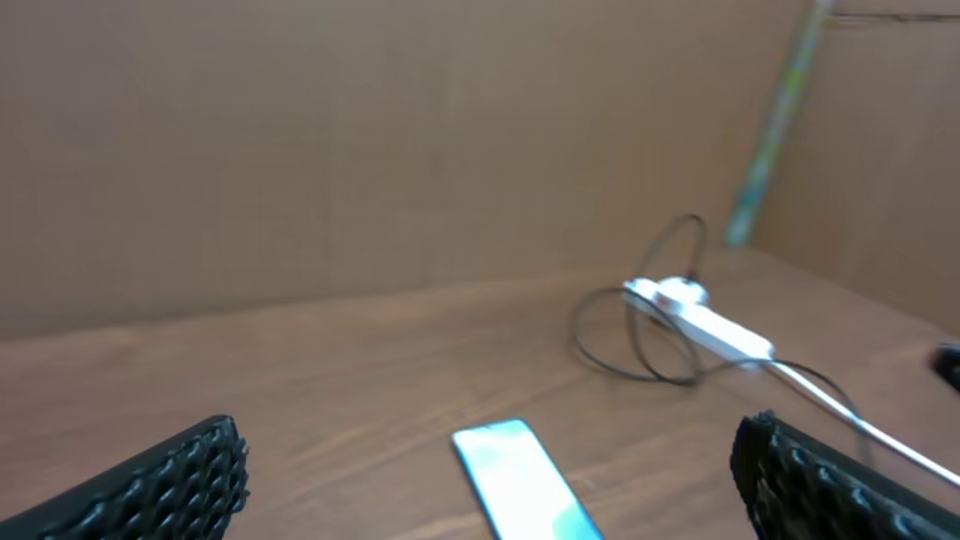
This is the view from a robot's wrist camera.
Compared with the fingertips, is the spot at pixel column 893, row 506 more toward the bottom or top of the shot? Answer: Bottom
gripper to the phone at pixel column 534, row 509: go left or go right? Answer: Right
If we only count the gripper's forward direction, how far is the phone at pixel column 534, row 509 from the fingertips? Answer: 7.5in
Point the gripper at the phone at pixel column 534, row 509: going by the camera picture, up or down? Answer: Down
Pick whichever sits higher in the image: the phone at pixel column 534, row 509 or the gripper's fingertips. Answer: The gripper's fingertips
